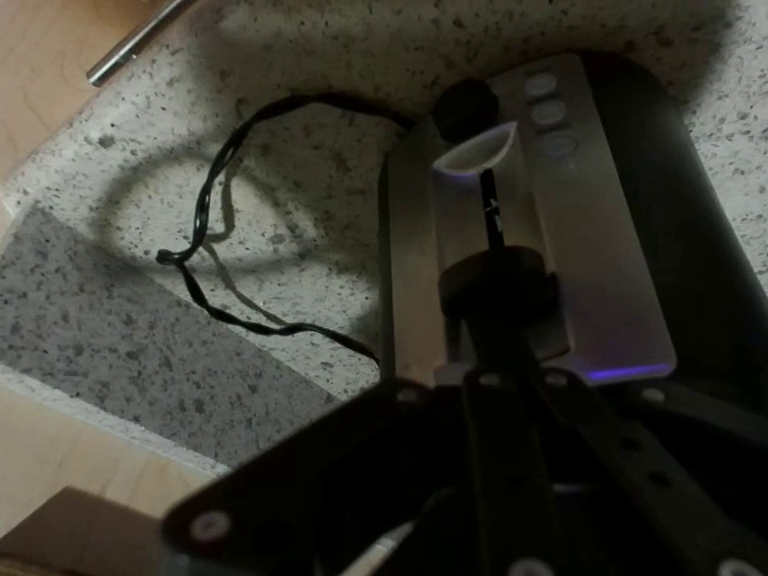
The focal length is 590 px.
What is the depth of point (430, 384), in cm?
19.6
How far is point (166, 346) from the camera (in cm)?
39.3
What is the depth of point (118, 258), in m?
0.386
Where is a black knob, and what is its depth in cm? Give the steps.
Pixel: (466, 109)
Endpoints: (435, 124), (495, 94)
Apparent size = √((495 − 435)² + (124 − 94)²) = 67 px
Actual size ≈ 2.8 cm
Depth = focal length × actual size / apparent size = 590 × 2.8 / 67 = 24.7 cm
